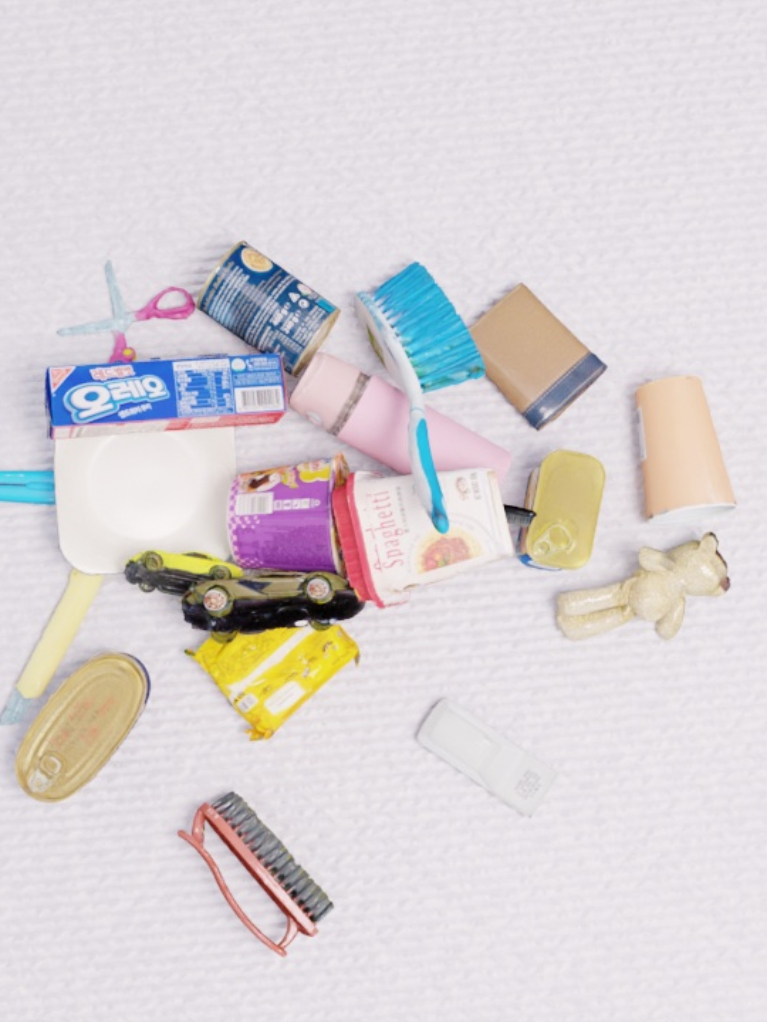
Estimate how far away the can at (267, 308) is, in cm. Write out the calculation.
Edge pixels: (214, 270), (320, 346)
Actual size ≈ 11.8 cm
Size in pixels = √((320 − 214)² + (346 − 270)²) = 130 px
Focal length ≈ 1300 px
Depth = focal length × actual size ÷ size in pixels = 1300 × 11.8 ÷ 130 = 118.0 cm
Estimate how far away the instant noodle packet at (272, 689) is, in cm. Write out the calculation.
Edge pixels: (231, 707), (339, 624)
Actual size ≈ 12.1 cm
Size in pixels = √((339 − 231)² + (707 − 624)²) = 136 px
Depth = focal length × actual size ÷ size in pixels = 1300 × 12.1 ÷ 136 = 115.7 cm
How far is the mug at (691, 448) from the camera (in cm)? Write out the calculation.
Edge pixels: (673, 376), (691, 518)
Actual size ≈ 12.8 cm
Size in pixels = √((691 − 673)² + (518 − 376)²) = 143 px
Depth = focal length × actual size ÷ size in pixels = 1300 × 12.8 ÷ 143 = 116.4 cm
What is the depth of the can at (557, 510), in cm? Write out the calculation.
Edge pixels: (573, 450), (550, 569)
Actual size ≈ 10.7 cm
Size in pixels = √((573 − 550)² + (569 − 450)²) = 121 px
Depth = focal length × actual size ÷ size in pixels = 1300 × 10.7 ÷ 121 = 115.0 cm
